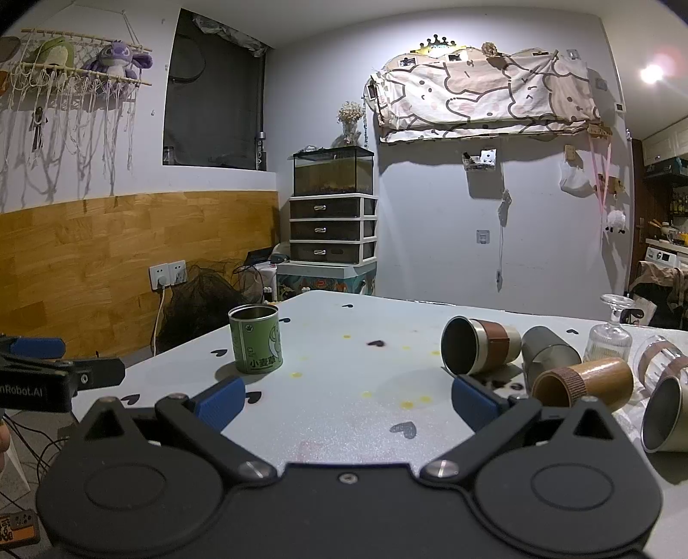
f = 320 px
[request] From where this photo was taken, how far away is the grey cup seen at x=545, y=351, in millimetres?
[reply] 321 millimeters
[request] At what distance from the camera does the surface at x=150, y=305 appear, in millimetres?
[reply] 984 millimeters
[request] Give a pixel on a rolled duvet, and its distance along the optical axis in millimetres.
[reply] no rolled duvet in view
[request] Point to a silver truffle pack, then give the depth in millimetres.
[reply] no silver truffle pack visible
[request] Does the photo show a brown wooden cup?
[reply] yep
